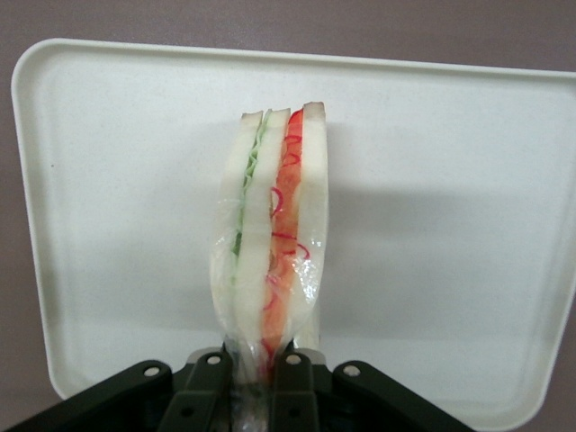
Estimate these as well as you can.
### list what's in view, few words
wrapped sandwich, white tray, black gripper fingers

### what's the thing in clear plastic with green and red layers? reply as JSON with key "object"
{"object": "sandwich"}

### How far back from the lens is the surface at (261, 298)? Reply in plain English.
About 12.9 cm.

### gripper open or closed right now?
It's closed on the end of the plastic wrapping.

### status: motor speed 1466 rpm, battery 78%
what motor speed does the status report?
The motor speed is 1466 rpm.

